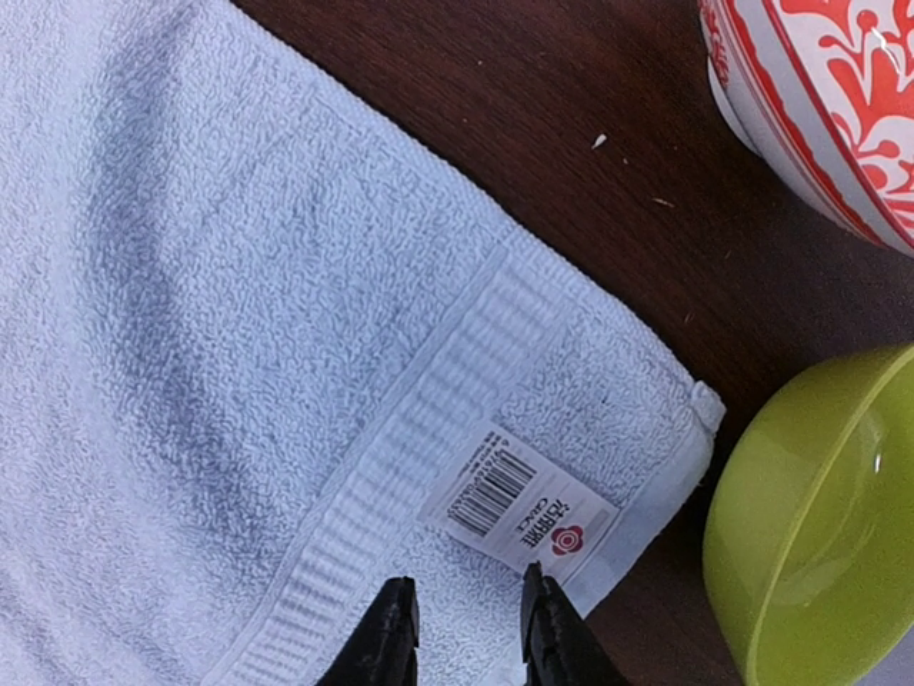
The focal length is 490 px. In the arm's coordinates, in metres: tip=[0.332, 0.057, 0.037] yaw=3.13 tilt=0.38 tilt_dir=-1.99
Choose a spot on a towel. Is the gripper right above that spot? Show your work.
Towel: pixel (267, 313)
Spot straight below the gripper: (455, 545)
Gap right in the picture ~ -0.043 m
Gap up in the picture ~ 0.061 m
Picture right, in the arm's axes = (cos(yaw), sin(yaw)) = (cos(3.13), sin(3.13)) = (-1.000, 0.012)
Picture up, in the arm's axes = (-sin(yaw), cos(yaw)) = (-0.012, -1.000)
Move = gap right * picture right + gap up * picture up = -0.043 * (-1.000, 0.012) + 0.061 * (-0.012, -1.000) = (0.042, -0.062) m
Target = tip + move = (0.332, 0.057) + (0.042, -0.062) = (0.374, -0.005) m
Length of the move = sqrt(0.042**2 + (-0.062)**2) = 0.075 m
Lined up (within 0.02 m)? 0.075 >= 0.02, so no
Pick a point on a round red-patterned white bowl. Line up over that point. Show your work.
Round red-patterned white bowl: pixel (810, 75)
Spot straight below the gripper: (455, 545)
Gap right in the picture ~ 0.053 m
Gap up in the picture ~ 0.100 m
Picture right, in the arm's axes = (cos(yaw), sin(yaw)) = (cos(3.13), sin(3.13)) = (-1.000, 0.012)
Picture up, in the arm's axes = (-sin(yaw), cos(yaw)) = (-0.012, -1.000)
Move = gap right * picture right + gap up * picture up = 0.053 * (-1.000, 0.012) + 0.100 * (-0.012, -1.000) = (-0.054, -0.099) m
Target = tip + move = (0.332, 0.057) + (-0.054, -0.099) = (0.278, -0.042) m
Length of the move = sqrt((-0.054)**2 + (-0.099)**2) = 0.113 m
Lined up to begin with (within 0.02 m)? 0.113 >= 0.02, so no
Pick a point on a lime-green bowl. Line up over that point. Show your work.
Lime-green bowl: pixel (810, 525)
Spot straight below the gripper: (455, 545)
Gap right in the picture ~ 0.121 m
Gap up in the picture ~ -0.014 m (as if seen from straight overhead; perspective puts the point's pixel above the landing spot)
Picture right, in the arm's axes = (cos(yaw), sin(yaw)) = (cos(3.13), sin(3.13)) = (-1.000, 0.012)
Picture up, in the arm's axes = (-sin(yaw), cos(yaw)) = (-0.012, -1.000)
Move = gap right * picture right + gap up * picture up = 0.121 * (-1.000, 0.012) + (-0.014) * (-0.012, -1.000) = (-0.121, 0.015) m
Target = tip + move = (0.332, 0.057) + (-0.121, 0.015) = (0.211, 0.072) m
Length of the move = sqrt((-0.121)**2 + 0.015**2) = 0.122 m
Lined up to begin with (within 0.02 m)? 0.122 >= 0.02, so no
